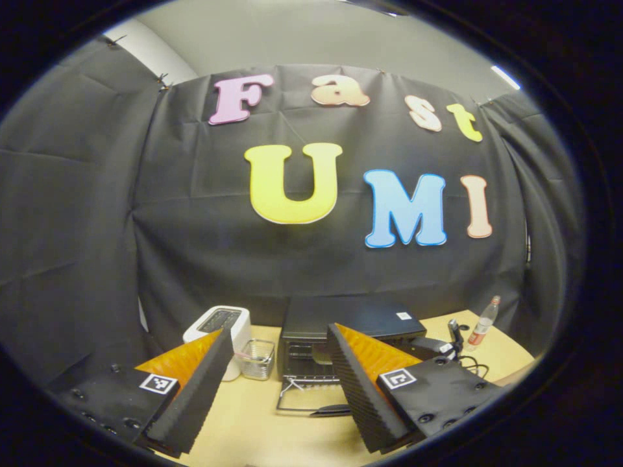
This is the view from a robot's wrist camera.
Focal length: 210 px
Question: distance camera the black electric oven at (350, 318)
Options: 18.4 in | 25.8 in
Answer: 18.4 in

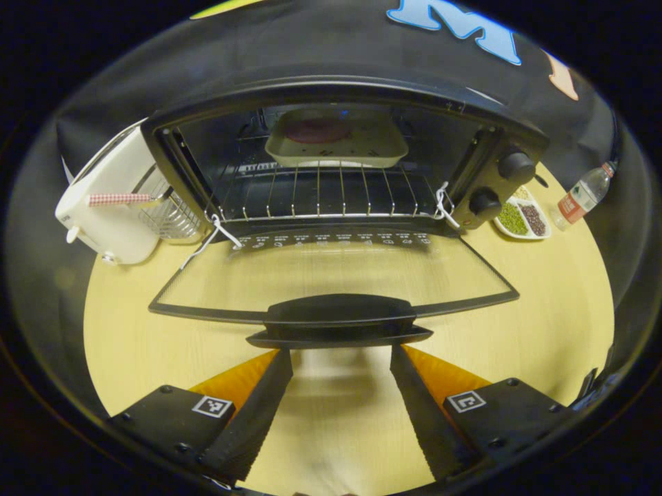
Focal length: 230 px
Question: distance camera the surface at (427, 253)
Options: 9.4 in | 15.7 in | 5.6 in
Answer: 9.4 in

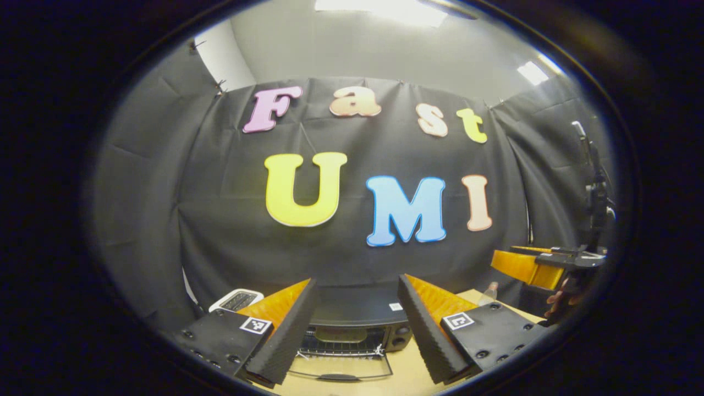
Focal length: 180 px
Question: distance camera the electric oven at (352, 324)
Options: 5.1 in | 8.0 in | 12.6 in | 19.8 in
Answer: 12.6 in

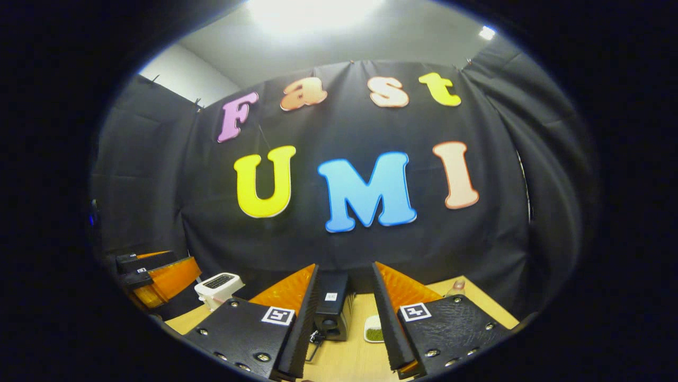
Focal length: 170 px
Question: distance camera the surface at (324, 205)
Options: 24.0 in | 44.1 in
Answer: 24.0 in

